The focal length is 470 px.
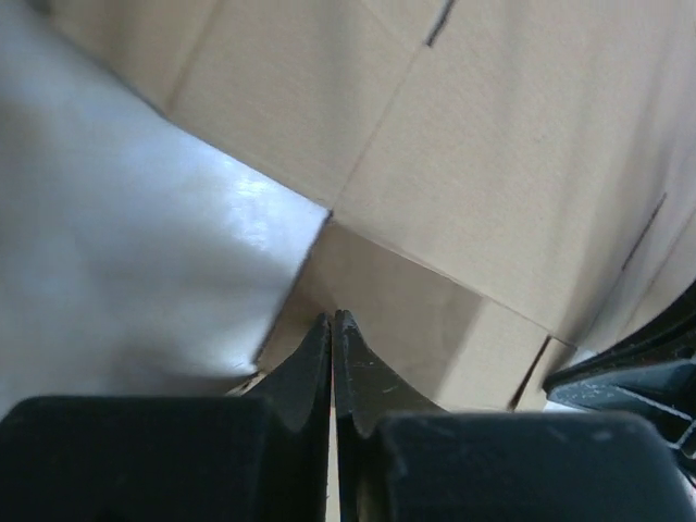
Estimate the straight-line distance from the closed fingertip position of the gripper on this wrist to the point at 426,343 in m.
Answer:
0.078

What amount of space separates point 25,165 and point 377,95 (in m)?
0.097

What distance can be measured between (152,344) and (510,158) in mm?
158

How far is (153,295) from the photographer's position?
0.125 meters

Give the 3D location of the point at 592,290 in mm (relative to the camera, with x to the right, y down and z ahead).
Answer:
(159, 20, 310)

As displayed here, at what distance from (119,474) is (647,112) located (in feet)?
1.030

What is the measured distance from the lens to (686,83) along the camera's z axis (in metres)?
0.284

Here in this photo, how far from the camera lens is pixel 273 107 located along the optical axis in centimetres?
12.6

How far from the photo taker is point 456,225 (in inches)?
7.70

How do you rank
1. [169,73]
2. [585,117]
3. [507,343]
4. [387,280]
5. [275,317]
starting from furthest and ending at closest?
[507,343], [585,117], [387,280], [275,317], [169,73]

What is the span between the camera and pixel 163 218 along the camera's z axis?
0.119m

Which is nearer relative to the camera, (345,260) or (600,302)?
(345,260)

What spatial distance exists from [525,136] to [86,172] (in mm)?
171

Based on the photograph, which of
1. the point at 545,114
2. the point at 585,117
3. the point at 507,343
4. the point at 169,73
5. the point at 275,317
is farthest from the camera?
the point at 507,343

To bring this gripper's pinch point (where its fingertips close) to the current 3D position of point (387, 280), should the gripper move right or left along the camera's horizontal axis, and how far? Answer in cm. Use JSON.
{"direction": "right", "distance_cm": 1.9}

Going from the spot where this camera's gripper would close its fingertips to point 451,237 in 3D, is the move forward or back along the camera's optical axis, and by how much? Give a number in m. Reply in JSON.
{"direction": "forward", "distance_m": 0.047}

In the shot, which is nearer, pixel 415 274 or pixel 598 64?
pixel 415 274

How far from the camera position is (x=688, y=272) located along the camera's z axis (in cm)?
43.6

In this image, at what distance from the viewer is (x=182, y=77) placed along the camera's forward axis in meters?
0.109

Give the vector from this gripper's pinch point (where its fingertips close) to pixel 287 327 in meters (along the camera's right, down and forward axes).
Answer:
(-0.016, 0.003, 0.010)

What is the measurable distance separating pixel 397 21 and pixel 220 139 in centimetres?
6.6

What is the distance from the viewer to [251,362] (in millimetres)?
155

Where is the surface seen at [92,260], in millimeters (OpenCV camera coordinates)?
(-62, 0, 112)

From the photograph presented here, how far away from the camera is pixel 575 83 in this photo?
21.1 cm

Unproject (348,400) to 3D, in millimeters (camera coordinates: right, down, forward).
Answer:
(0, 24, 81)
